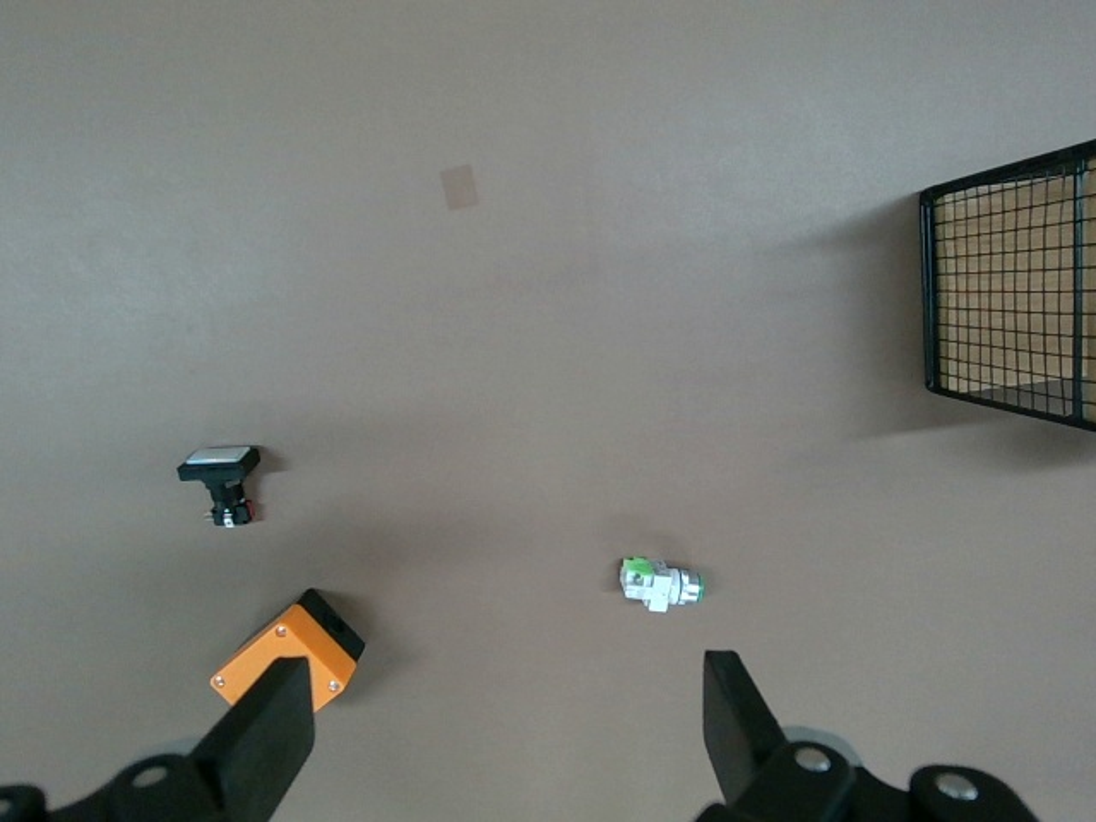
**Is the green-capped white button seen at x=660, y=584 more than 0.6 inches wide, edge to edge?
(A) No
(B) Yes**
B

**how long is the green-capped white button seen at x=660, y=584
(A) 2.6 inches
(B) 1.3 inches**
A

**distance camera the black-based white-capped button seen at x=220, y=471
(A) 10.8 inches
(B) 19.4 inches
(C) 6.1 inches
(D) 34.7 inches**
B

